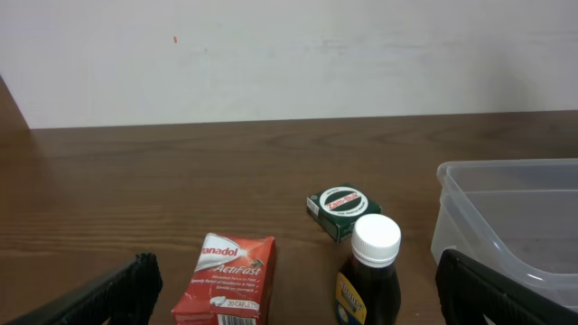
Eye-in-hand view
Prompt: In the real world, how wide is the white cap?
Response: roughly 2.8 centimeters

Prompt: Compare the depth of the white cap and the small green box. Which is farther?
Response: the small green box

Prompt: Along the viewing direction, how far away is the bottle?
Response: roughly 19.8 centimeters

